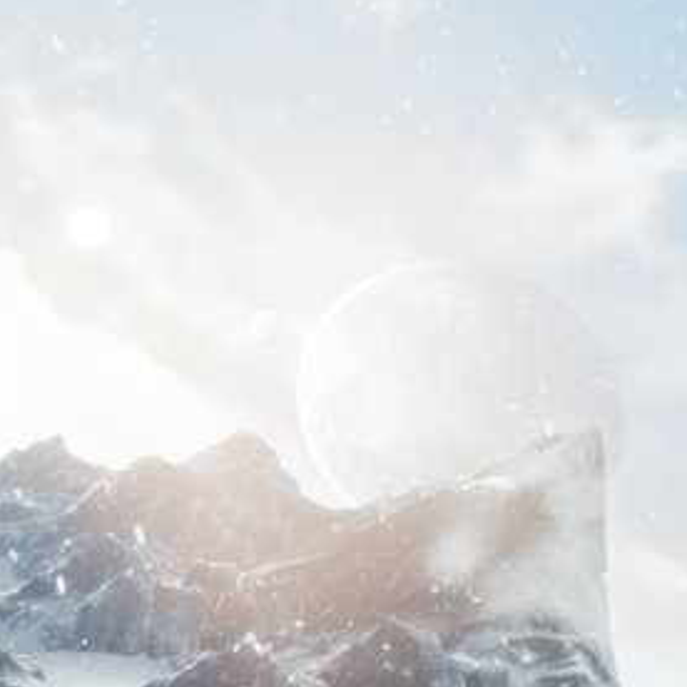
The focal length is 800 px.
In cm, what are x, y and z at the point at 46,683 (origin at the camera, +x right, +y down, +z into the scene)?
(-1252, 1403, 3202)

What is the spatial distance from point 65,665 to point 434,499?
31500 millimetres

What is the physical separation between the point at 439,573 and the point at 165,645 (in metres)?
20.2

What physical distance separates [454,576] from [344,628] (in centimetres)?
863

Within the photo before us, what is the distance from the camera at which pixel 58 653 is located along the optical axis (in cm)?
3584

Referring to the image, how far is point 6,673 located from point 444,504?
119 ft

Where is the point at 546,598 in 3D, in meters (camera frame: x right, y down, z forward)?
(10.75, 14.43, 50.35)

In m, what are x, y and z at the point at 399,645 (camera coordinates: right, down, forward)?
(1.90, 13.16, 37.27)

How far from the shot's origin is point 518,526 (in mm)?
58495

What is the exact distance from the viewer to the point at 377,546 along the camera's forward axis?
183ft

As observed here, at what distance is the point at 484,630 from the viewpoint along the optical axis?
4671cm

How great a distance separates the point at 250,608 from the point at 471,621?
500 inches

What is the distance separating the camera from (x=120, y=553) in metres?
42.7

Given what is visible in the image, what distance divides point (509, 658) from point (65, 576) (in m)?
22.9

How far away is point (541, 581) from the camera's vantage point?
5166cm

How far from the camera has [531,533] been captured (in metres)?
57.3

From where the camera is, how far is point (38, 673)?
3235cm

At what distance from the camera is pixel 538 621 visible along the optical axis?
159ft
